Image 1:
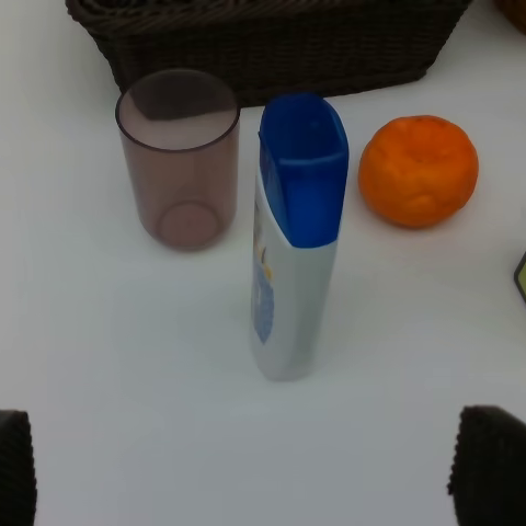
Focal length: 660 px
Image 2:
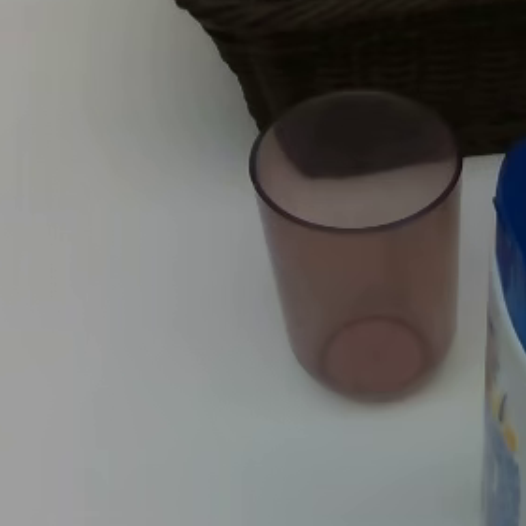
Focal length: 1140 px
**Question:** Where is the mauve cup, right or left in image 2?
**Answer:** Right.

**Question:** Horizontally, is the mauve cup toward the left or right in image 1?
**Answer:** Left.

